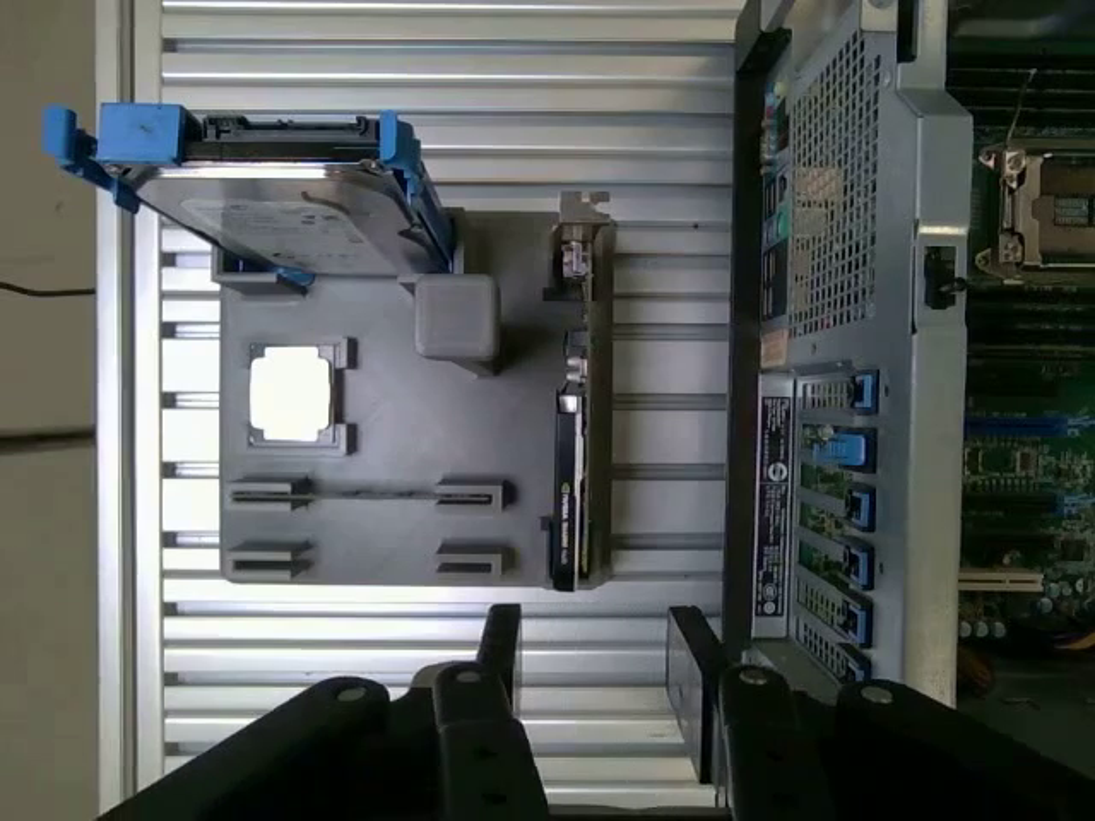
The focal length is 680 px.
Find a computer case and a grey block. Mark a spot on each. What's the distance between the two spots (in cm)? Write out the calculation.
Computer case: pixel (804, 344), depth ≈ 29.6 cm
Grey block: pixel (459, 320), depth ≈ 23.4 cm
Difference across the image ≈ 14.3 cm
Depth difference = 29.6 - 23.4 = 6.2 cm
Total distance = √(difference across the image² + depth difference²) = √(14.3² + 6.2²) = 15.6 cm
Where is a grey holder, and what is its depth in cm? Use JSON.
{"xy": [394, 428], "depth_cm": 37.3}
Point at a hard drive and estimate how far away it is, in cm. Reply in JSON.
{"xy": [257, 197], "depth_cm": 24.5}
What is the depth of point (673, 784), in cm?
38.7
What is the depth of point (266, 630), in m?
0.382
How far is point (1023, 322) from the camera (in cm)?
35.6
